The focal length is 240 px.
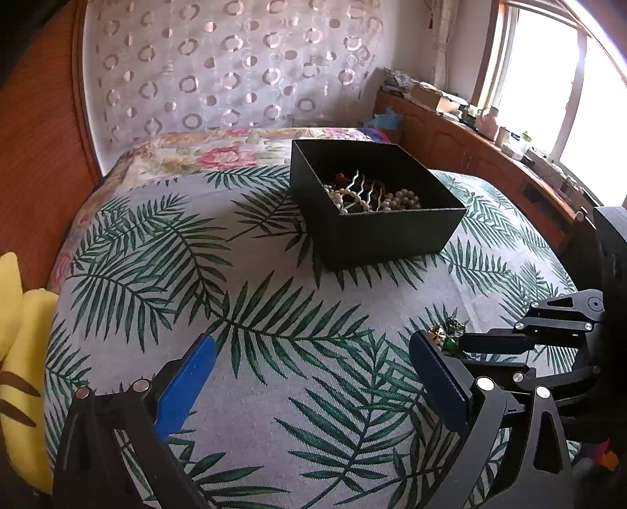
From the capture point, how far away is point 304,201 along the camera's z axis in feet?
0.69

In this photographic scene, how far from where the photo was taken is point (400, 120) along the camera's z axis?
1.55 metres

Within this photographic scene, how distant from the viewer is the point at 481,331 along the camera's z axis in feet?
0.53

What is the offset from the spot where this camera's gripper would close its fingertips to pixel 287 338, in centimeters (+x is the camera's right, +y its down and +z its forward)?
(-1.6, 1.0, 1.7)

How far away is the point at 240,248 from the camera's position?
191 millimetres

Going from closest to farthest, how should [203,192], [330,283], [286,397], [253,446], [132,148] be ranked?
[253,446] → [286,397] → [330,283] → [203,192] → [132,148]

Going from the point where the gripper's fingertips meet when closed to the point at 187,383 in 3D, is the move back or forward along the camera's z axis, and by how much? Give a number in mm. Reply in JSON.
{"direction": "back", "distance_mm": 54}

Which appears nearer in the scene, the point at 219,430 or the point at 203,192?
the point at 219,430

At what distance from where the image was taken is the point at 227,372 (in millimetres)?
128

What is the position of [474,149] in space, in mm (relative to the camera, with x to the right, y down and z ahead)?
(962, -699, 1074)

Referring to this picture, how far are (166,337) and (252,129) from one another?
1.28 meters

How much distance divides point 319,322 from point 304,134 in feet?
4.02

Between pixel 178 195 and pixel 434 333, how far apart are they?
0.28 metres

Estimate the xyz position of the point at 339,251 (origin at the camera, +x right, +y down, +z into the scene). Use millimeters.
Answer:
(18, -11, 167)

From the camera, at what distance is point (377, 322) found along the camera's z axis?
0.16 meters

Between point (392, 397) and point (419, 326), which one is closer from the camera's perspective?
point (392, 397)

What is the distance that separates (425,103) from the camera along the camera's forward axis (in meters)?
1.31

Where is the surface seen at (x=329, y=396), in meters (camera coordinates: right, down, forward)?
(0.010, 0.075, 0.126)

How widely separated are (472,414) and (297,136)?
127.6 cm

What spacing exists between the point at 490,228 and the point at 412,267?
183 mm

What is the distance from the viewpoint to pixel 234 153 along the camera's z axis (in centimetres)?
92.3

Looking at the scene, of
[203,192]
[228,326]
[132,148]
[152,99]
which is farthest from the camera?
[152,99]

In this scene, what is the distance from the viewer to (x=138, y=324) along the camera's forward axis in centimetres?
13.5

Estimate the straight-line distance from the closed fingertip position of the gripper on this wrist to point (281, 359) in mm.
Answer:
30

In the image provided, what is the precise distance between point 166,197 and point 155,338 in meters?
0.17

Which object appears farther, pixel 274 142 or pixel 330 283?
pixel 274 142

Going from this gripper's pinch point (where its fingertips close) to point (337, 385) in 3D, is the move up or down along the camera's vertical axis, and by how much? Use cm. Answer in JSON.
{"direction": "down", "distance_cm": 3.5}
